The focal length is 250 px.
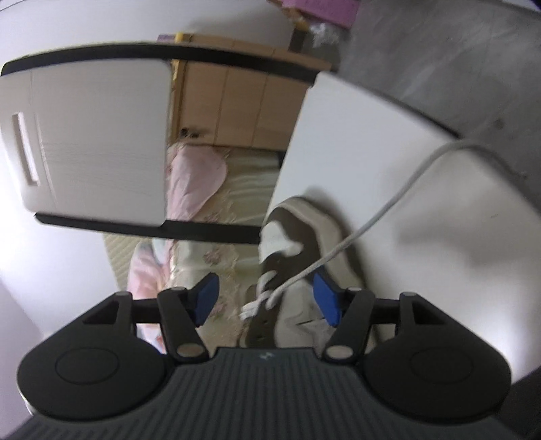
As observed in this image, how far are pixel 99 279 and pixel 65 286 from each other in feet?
1.511

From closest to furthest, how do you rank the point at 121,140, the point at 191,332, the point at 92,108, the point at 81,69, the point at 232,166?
the point at 191,332 < the point at 81,69 < the point at 92,108 < the point at 121,140 < the point at 232,166

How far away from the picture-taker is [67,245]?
146.2 cm

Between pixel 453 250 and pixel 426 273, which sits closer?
pixel 453 250

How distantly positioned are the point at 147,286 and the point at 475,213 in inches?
46.24

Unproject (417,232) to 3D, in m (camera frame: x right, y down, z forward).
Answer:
(0.110, 0.010, 0.158)

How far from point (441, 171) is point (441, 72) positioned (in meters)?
0.564

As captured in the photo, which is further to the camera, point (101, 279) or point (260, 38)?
point (101, 279)

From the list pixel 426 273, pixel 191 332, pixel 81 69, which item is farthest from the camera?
pixel 81 69

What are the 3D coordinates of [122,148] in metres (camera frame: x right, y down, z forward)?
(-0.210, -0.104, 0.323)

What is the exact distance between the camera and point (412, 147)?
0.520ft

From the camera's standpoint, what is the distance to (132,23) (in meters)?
0.810

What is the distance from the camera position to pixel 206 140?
35.04 inches

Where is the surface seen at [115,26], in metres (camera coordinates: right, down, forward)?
(-0.719, -0.928, 0.786)

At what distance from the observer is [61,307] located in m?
1.898

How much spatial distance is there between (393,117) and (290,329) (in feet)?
0.604

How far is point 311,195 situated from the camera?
308mm

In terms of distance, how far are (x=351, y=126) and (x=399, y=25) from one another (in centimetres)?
66.8

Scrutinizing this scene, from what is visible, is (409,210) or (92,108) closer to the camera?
(409,210)

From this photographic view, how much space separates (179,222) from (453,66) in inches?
28.86

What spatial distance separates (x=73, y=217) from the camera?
1.282 feet

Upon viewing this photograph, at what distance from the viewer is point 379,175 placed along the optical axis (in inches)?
7.72

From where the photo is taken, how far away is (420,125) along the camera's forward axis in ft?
0.486
